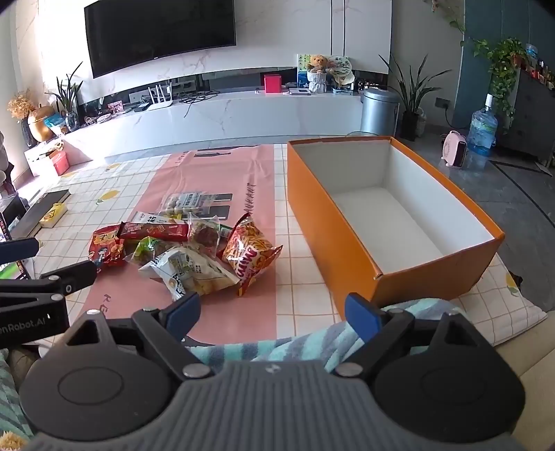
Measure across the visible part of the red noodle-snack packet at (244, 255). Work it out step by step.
Actual size ≈ 6.0 cm
Edges: (228, 240), (262, 271)
Size in the image = √((262 - 228)² + (271 - 240)²) = 46 px
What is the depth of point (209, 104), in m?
1.60
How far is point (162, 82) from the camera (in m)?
1.65
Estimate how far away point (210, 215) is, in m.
0.45
